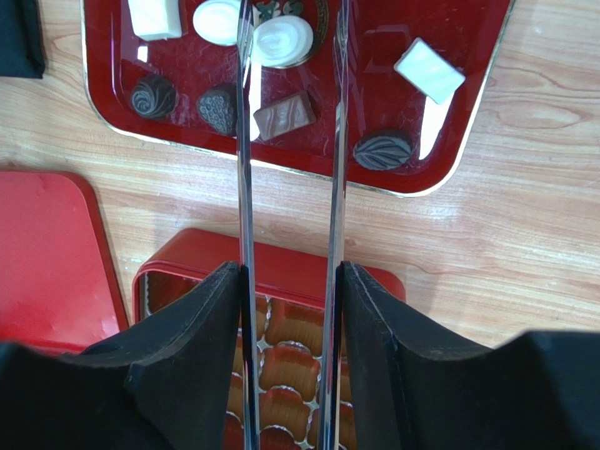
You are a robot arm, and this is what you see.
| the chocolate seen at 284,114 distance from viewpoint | 25 cm |
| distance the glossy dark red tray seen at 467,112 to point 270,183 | 13 cm |
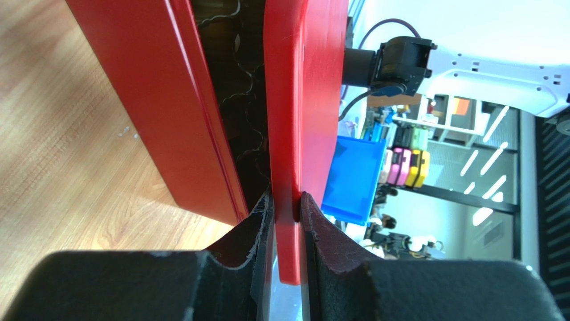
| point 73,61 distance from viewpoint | 12 cm |
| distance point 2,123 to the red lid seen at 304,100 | 11 cm |
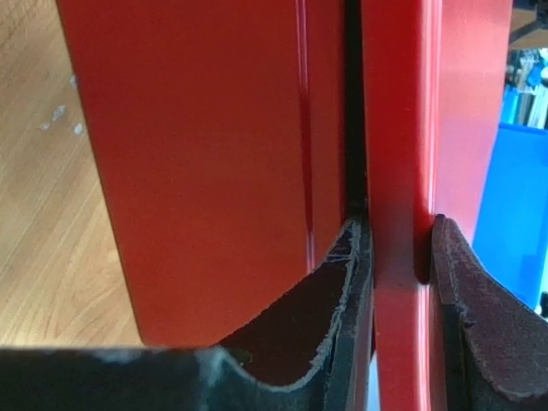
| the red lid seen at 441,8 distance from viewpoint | 11 cm |
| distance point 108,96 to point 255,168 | 4 cm |
